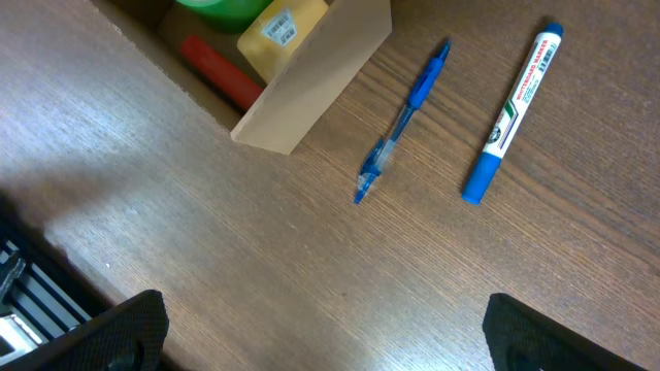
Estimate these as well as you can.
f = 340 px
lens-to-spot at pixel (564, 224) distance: 25cm.
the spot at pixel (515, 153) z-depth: 25cm.
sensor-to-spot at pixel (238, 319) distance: 31cm.
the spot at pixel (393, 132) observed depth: 27cm.
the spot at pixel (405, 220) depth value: 27cm.
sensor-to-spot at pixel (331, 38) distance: 20cm.
